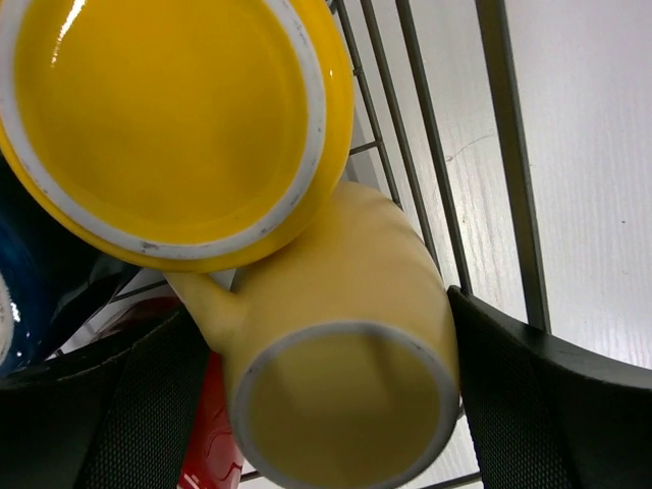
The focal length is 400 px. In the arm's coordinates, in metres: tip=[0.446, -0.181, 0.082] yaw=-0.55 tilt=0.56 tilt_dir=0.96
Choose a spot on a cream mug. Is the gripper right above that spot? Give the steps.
Cream mug: at (358, 336)
Going straight down, the gripper lands at: (327, 296)
Offset right in the picture ≈ 0.005 m
Offset up in the picture ≈ 0.016 m, ignoring height (the point only appears below the landing spot because of the viewpoint)
Picture right, in the arm's axes = (cos(yaw), sin(yaw)) = (cos(-0.55), sin(-0.55)) = (0.853, -0.523)
Picture up, in the arm's axes = (-sin(yaw), cos(yaw)) = (0.523, 0.853)
Move = offset right × picture right + offset up × picture up = 0.005 × (0.853, -0.523) + 0.016 × (0.523, 0.853) = (0.013, 0.011) m
Target = tip + move = (0.446, -0.181) + (0.013, 0.011) = (0.459, -0.170) m
Length of the move = √(0.013² + 0.011²) = 0.017 m
Lined up (within 0.02 m)? 0.017 < 0.02, so yes
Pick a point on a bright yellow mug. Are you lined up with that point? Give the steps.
Bright yellow mug: at (163, 112)
Going straight down, the gripper lands at: (327, 296)
Offset right in the picture ≈ -0.037 m
Offset up in the picture ≈ 0.066 m
Picture right, in the arm's axes = (cos(yaw), sin(yaw)) = (cos(-0.55), sin(-0.55)) = (0.853, -0.523)
Picture up, in the arm's axes = (-sin(yaw), cos(yaw)) = (0.523, 0.853)
Move = offset right × picture right + offset up × picture up = -0.037 × (0.853, -0.523) + 0.066 × (0.523, 0.853) = (0.003, 0.076) m
Target = tip + move = (0.446, -0.181) + (0.003, 0.076) = (0.449, -0.105) m
Length of the move = √(0.003² + 0.076²) = 0.076 m
Lined up (within 0.02 m)? 0.076 ≥ 0.02, so no
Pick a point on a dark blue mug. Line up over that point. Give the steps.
Dark blue mug: at (19, 295)
Going straight down, the gripper lands at: (327, 296)
Offset right in the picture ≈ -0.079 m
Offset up in the picture ≈ 0.022 m
Picture right, in the arm's axes = (cos(yaw), sin(yaw)) = (cos(-0.55), sin(-0.55)) = (0.853, -0.523)
Picture up, in the arm's axes = (-sin(yaw), cos(yaw)) = (0.523, 0.853)
Move = offset right × picture right + offset up × picture up = -0.079 × (0.853, -0.523) + 0.022 × (0.523, 0.853) = (-0.056, 0.060) m
Target = tip + move = (0.446, -0.181) + (-0.056, 0.060) = (0.390, -0.121) m
Length of the move = √((-0.056)² + 0.060²) = 0.082 m
Already lined up (within 0.02 m)? 0.082 ≥ 0.02, so no
